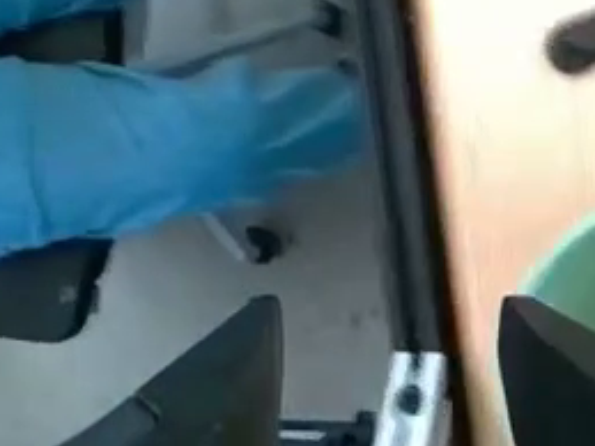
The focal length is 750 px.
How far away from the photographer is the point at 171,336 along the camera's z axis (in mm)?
1163

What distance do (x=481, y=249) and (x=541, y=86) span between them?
0.193 ft

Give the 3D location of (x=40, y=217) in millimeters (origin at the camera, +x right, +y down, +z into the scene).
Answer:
(-195, -5, 577)

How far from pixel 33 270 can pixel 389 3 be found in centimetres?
46.6

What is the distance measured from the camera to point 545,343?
0.288 feet

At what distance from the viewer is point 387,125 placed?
0.880 feet

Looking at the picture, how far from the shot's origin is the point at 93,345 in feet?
4.071

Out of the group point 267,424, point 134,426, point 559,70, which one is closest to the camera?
point 134,426

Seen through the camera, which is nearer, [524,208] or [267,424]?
[267,424]

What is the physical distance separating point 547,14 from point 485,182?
2.32 inches

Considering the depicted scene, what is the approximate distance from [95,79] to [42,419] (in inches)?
35.39

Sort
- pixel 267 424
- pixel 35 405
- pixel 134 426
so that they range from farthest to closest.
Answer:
pixel 35 405 → pixel 267 424 → pixel 134 426

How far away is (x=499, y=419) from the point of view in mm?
258

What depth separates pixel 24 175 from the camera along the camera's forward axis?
1.851 feet

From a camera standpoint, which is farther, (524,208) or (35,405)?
(35,405)

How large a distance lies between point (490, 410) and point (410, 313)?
0.043 meters

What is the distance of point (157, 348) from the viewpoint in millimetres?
1178

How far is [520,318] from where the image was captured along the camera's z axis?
0.320 feet

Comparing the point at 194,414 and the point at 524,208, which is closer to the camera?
the point at 194,414

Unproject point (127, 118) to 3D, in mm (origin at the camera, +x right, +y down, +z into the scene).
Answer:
(-131, -81, 582)

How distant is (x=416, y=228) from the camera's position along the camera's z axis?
265 millimetres

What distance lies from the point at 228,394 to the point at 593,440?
0.038 m

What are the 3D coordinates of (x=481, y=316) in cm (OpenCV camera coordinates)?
(6.5, 3.2, 25.9)
